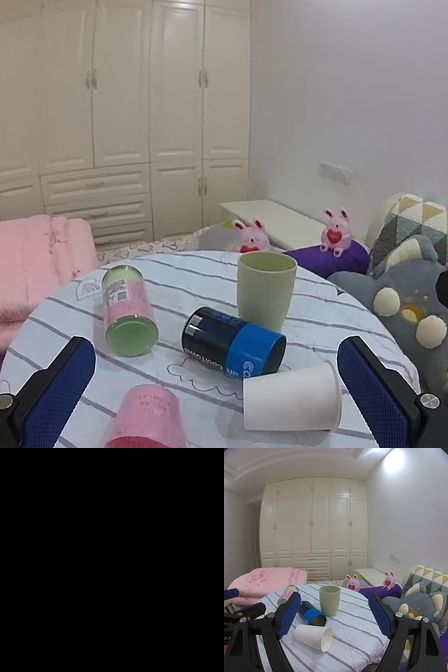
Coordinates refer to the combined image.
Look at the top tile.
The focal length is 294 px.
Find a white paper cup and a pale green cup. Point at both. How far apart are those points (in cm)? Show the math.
White paper cup: at (291, 398), depth ≈ 22.8 cm
Pale green cup: at (266, 291), depth ≈ 35.2 cm
Gap across the image ≈ 8.1 cm
Depth gap = 35.2 - 22.8 = 12.4 cm
Straight-line distance = √(gap across the image² + depth gap²) = √(8.1² + 12.4²) = 14.8 cm
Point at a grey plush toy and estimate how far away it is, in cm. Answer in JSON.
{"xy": [426, 322], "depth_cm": 64.0}
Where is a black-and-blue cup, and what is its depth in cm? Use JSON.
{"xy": [233, 342], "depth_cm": 29.9}
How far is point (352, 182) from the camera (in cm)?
133.9
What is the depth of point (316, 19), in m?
1.21
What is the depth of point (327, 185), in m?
1.51
